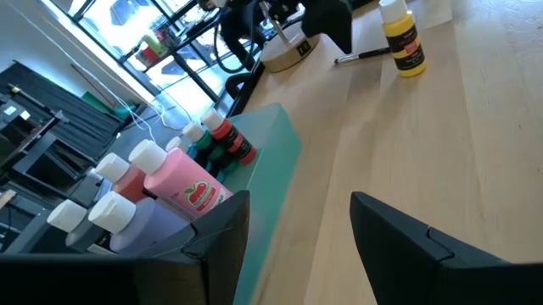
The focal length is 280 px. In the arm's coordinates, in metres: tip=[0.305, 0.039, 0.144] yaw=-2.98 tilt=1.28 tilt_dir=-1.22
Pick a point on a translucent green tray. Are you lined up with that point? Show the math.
Translucent green tray: at (276, 139)
Where the gripper would land if lowered straight down: below the image
Offset right in the image: about -0.068 m
Offset up in the image: about 0.202 m
Image right, in the arm's axes = (cos(yaw), sin(yaw)) = (cos(-2.98), sin(-2.98)) = (-0.987, -0.161)
Image up, in the arm's axes = (-sin(yaw), cos(yaw)) = (0.161, -0.987)
Move = offset right * image right + offset up * image up = -0.068 * (-0.987, -0.161) + 0.202 * (0.161, -0.987) = (0.100, -0.188) m
Goal = tip + move = (0.305, 0.039) + (0.100, -0.188) = (0.405, -0.149) m
Length of the move = sqrt(0.100^2 + (-0.188)^2) = 0.213 m
Lined up (within 0.02 m)? 0.213 >= 0.02, so no
